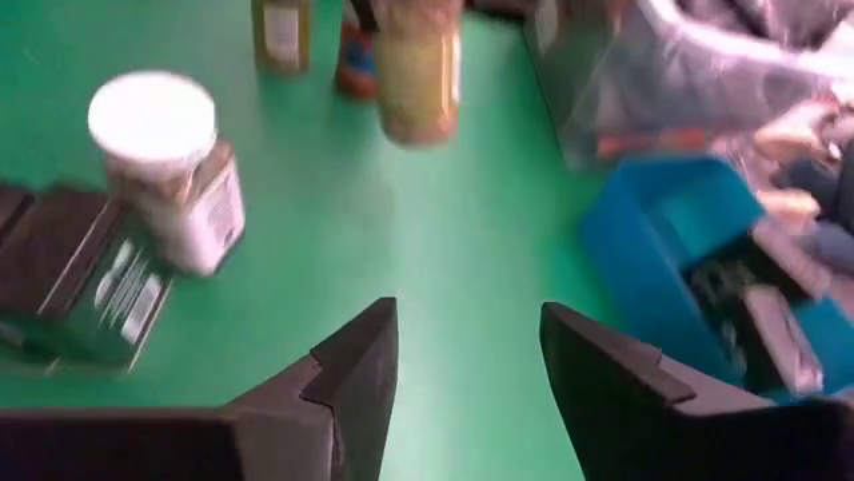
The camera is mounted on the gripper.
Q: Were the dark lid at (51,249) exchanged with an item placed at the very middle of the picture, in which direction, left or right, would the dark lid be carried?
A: Right
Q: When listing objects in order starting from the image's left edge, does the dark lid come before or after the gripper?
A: Before
